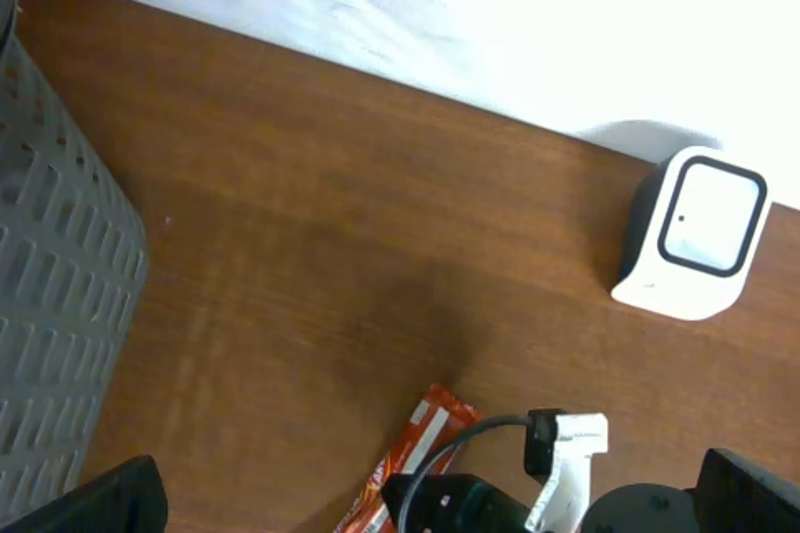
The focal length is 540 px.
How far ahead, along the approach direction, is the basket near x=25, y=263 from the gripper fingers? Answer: 16.2 centimeters.
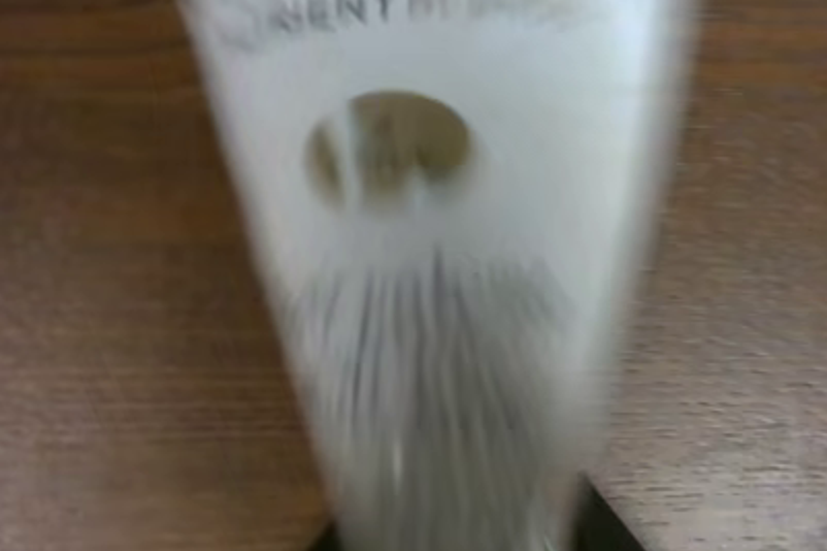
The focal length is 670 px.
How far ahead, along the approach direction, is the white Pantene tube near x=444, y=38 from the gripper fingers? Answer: 6.3 centimeters.
